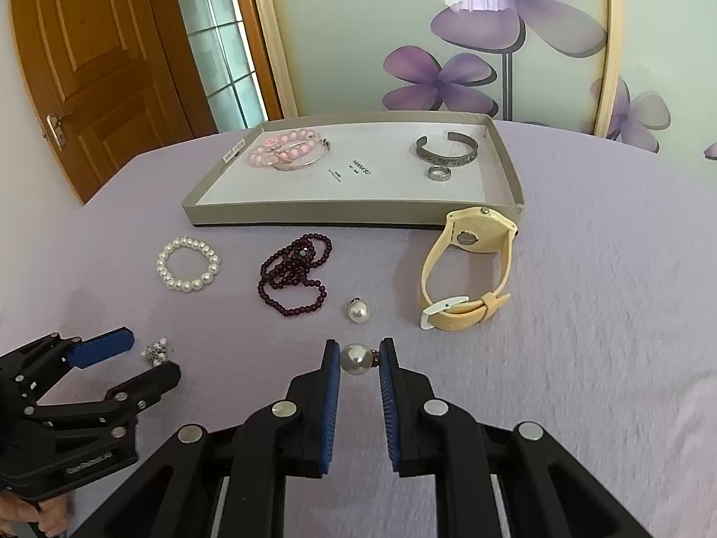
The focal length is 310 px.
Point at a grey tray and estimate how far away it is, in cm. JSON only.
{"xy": [309, 213], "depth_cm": 23.7}
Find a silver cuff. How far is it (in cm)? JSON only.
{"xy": [443, 153], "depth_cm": 30.4}
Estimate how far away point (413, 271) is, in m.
0.205
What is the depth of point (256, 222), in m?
0.257
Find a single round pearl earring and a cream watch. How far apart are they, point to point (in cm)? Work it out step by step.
Single round pearl earring: at (356, 359), depth ~ 12.3 cm
Cream watch: at (466, 266), depth ~ 20.2 cm
Difference in the image plane ~ 8.3 cm
Depth difference = 20.2 - 12.3 = 7.9 cm
Straight-line distance = sqrt(difference in the image plane**2 + depth difference**2) = sqrt(8.3**2 + 7.9**2) = 11.5 cm
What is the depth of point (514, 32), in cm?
47.1
